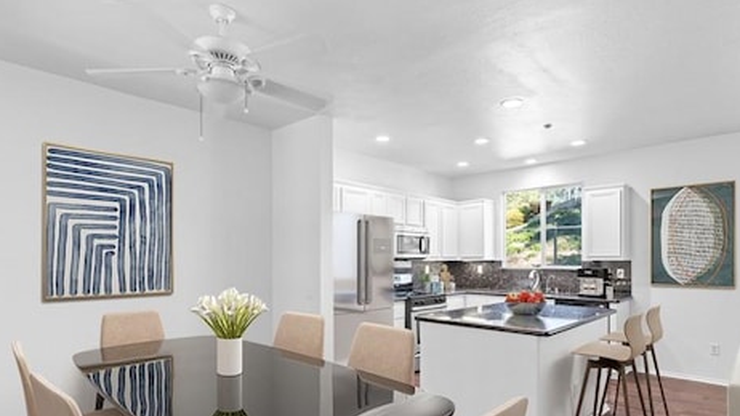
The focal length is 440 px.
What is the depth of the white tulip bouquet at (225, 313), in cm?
203.9
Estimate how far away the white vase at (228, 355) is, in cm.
206.1
